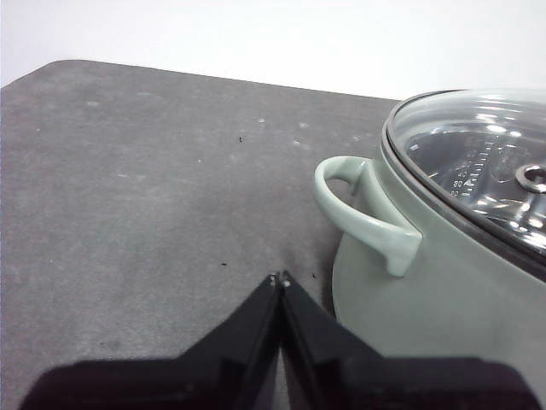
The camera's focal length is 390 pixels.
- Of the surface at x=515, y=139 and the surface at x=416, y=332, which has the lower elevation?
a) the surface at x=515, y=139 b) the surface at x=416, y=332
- b
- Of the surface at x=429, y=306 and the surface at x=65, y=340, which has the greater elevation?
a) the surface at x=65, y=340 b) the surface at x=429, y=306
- b
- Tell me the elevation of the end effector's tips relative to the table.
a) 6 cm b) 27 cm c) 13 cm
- c
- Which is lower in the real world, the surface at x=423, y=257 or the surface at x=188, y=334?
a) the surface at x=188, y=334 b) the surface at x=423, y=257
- a
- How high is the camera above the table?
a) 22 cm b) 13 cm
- a
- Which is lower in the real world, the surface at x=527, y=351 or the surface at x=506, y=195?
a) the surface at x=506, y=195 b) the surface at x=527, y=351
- a
